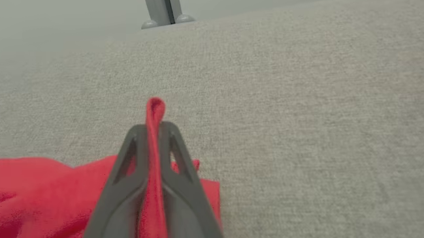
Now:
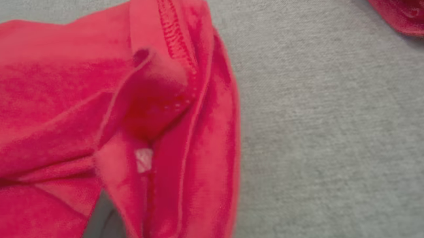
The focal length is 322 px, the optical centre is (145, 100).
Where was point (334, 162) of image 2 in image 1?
out of view
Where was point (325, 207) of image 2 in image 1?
out of view
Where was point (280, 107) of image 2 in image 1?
out of view
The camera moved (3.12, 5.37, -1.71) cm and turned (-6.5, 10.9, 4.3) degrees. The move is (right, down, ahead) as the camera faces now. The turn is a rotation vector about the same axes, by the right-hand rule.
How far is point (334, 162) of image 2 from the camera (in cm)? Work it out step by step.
Same point in image 1: out of view, so can't triangulate
Depth by eye ~ 10.3 cm
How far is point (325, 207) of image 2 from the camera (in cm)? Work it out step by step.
Same point in image 1: out of view, so can't triangulate
Depth by eye ~ 9.5 cm
